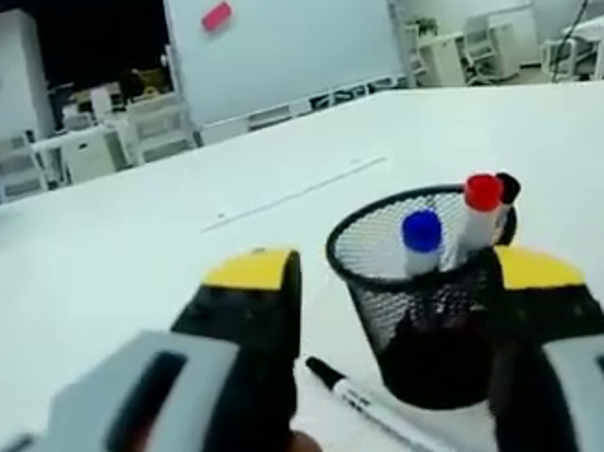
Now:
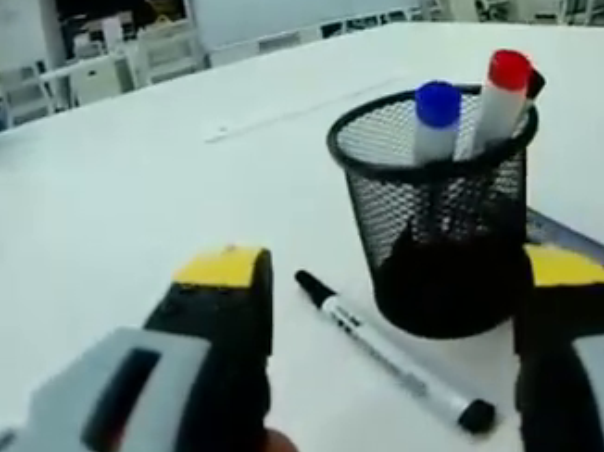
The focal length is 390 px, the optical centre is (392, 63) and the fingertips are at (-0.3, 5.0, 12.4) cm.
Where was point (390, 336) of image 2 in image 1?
[398, 412]
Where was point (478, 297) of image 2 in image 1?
[473, 369]
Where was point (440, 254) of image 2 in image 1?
[437, 337]
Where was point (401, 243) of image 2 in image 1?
[401, 328]
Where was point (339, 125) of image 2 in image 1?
[336, 233]
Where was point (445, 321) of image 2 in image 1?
[446, 393]
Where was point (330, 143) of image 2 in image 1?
[328, 252]
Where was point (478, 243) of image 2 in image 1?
[471, 322]
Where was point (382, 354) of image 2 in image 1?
[392, 428]
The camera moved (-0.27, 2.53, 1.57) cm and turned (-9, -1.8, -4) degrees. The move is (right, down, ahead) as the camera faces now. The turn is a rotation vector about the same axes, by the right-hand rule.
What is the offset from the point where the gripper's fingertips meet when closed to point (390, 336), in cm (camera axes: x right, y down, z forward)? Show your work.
Match in image 1: (398, 412)
Lens distortion: too large to triangulate
Depth by eye: about 15.2 cm
Right of the camera: about -0.1 cm
Down from the camera: about 13.0 cm
Offset = (right, down, depth) - fingertips = (-0.1, 13.0, 15.2) - (-0.3, 5.0, 12.4) = (0.2, 8.0, 2.8) cm
Between the fingers? no
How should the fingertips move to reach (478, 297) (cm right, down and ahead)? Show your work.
Match in image 1: (473, 369)
Lens distortion: too large to triangulate
Depth by eye: about 14.2 cm
Right of the camera: about 3.7 cm
Down from the camera: about 10.0 cm
Offset = (right, down, depth) - fingertips = (3.7, 10.0, 14.2) - (-0.3, 5.0, 12.4) = (4.0, 5.0, 1.8) cm
Between the fingers? no
